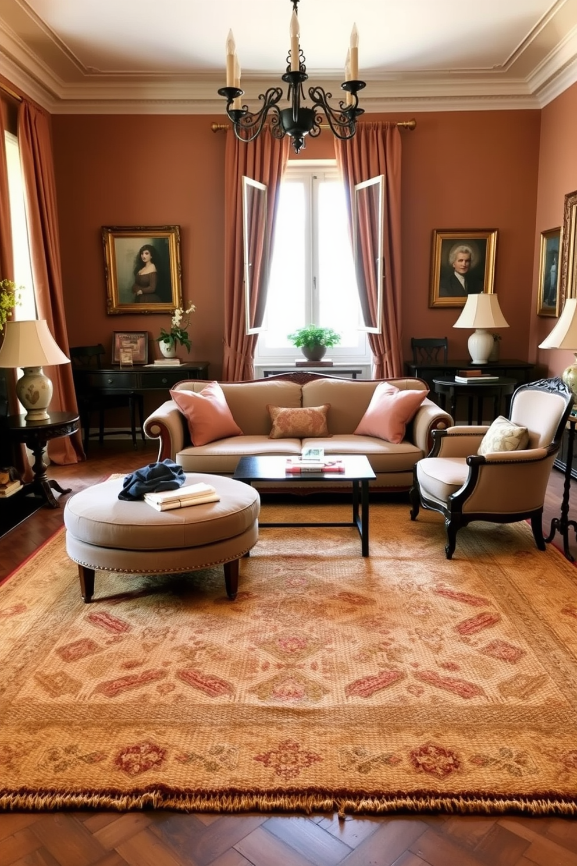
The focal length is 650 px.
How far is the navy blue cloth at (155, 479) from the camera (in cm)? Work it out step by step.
Edges: (118, 495), (184, 474)
Real size ≈ 34.5 cm
Apparent size = √((184 - 118)² + (495 - 474)²) = 69 px
Depth = focal length · real size / apparent size = 650 · 34.5 / 69 = 325.0 cm
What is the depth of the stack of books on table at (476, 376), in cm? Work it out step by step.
Edges: (454, 378), (499, 377)
Real size ≈ 37.8 cm
Apparent size = √((499 - 454)² + (378 - 377)²) = 45 px
Depth = focal length · real size / apparent size = 650 · 37.8 / 45 = 546.0 cm
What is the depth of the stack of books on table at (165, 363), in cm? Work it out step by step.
Edges: (152, 363), (181, 363)
Real size ≈ 26.6 cm
Apparent size = 181 - 152 = 29 px
Depth = focal length · real size / apparent size = 650 · 26.6 / 29 = 596.2 cm
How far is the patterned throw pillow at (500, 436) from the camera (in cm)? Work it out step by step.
Edges: (480, 441), (528, 441)
Real size ≈ 27.3 cm
Apparent size = 528 - 480 = 48 px
Depth = focal length · real size / apparent size = 650 · 27.3 / 48 = 369.7 cm
